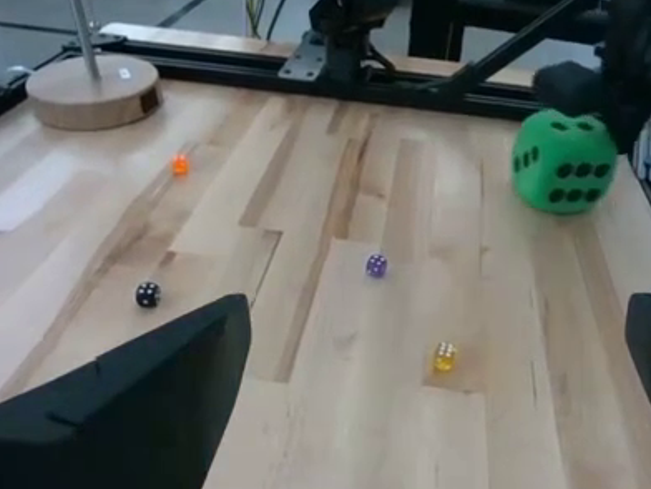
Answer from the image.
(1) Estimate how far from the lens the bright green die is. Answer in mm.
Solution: 498
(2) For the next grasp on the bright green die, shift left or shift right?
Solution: right
